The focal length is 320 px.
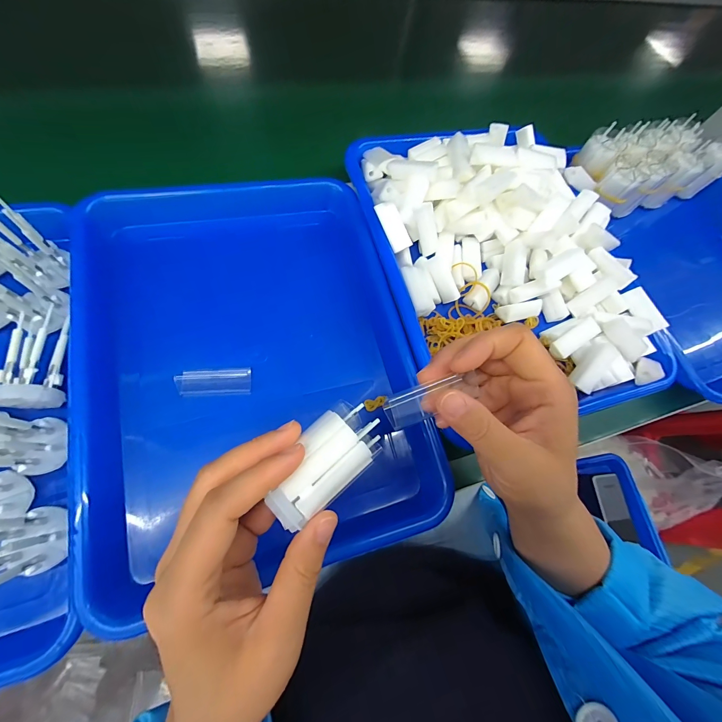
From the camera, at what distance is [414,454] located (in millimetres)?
266

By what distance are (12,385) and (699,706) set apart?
42.9 centimetres

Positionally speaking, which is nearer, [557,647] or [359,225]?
[557,647]

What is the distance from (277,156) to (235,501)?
2.002 m

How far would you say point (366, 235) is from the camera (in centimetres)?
31.1

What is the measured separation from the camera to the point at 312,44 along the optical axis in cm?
135.1

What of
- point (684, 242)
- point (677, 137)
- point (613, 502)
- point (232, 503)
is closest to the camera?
point (232, 503)

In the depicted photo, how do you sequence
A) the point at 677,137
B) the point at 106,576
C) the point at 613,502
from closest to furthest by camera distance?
1. the point at 106,576
2. the point at 677,137
3. the point at 613,502

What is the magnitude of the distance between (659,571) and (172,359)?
41.5cm

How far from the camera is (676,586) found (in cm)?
23.1

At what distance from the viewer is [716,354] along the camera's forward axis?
35.6 centimetres

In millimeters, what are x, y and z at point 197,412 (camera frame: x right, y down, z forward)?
(-136, 43, 268)

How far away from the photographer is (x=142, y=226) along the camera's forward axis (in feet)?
0.972

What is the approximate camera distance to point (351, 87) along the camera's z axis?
4.573ft

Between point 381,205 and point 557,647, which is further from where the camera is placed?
point 381,205

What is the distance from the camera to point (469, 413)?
0.171m

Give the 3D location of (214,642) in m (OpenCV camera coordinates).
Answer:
(-0.061, 0.117, 0.134)

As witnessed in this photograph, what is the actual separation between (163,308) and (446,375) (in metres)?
0.259

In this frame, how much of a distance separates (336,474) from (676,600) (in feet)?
0.851

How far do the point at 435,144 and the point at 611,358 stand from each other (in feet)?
0.886

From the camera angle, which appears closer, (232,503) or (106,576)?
(232,503)

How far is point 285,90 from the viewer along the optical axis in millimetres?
1512

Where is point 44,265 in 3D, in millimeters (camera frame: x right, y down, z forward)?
(-262, -79, 268)
